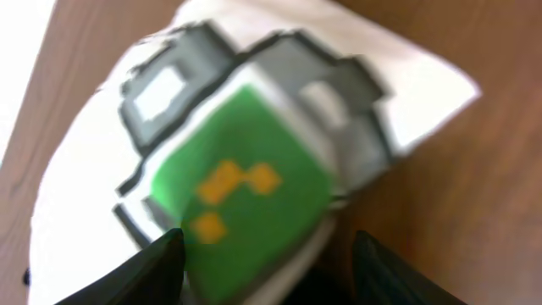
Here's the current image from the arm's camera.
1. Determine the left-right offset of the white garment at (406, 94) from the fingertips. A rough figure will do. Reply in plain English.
Centering the tool tip on the white garment at (406, 94) calls for a sideways translation of 0.05 metres right.
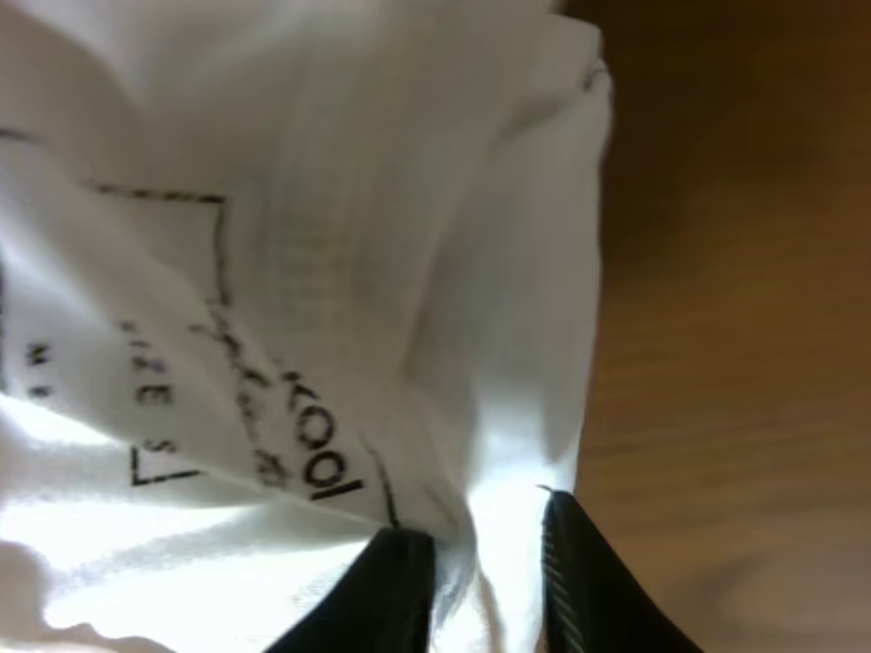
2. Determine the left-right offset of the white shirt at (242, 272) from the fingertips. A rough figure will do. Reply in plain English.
Centering the tool tip on the white shirt at (242, 272) calls for a sideways translation of 0.04 metres left.
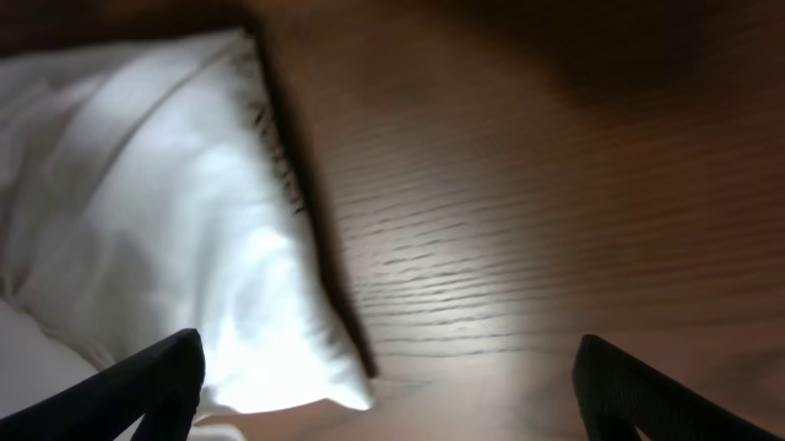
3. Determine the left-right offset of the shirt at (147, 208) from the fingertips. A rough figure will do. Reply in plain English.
Centering the tool tip on the shirt at (147, 208) calls for a sideways translation of 0.11 metres left.
